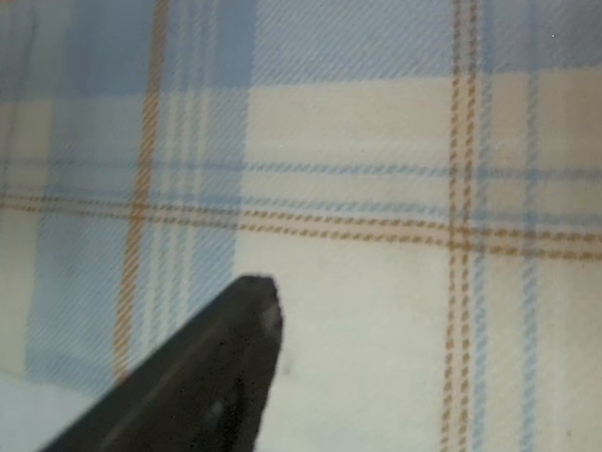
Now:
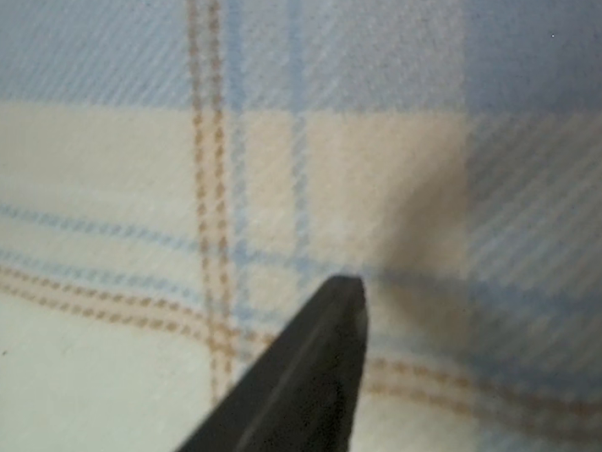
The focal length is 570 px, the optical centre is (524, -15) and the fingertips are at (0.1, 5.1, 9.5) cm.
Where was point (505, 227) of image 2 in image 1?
out of view
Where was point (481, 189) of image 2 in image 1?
out of view
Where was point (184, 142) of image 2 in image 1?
[445, 98]
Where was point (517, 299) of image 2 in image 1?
out of view
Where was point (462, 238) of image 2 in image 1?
out of view
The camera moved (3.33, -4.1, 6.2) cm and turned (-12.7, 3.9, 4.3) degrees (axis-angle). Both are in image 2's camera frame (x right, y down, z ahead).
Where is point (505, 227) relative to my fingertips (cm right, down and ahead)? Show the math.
In image 1: out of view, so can't triangulate
Depth by eye: about 9.7 cm
Right of the camera: about -0.3 cm
Down from the camera: about 3.8 cm
From the fingertips = (right, down, depth) - fingertips = (-0.3, 3.8, 9.7) - (0.1, 5.1, 9.5) = (-0.4, -1.3, 0.2) cm
Between the fingers? maybe
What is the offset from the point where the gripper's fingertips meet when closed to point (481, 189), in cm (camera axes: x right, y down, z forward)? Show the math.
In image 1: out of view, so can't triangulate
Depth by eye: about 9.8 cm
Right of the camera: about -0.7 cm
Down from the camera: about 3.3 cm
From the fingertips = (right, down, depth) - fingertips = (-0.7, 3.3, 9.8) - (0.1, 5.1, 9.5) = (-0.8, -1.8, 0.3) cm
Between the fingers? maybe
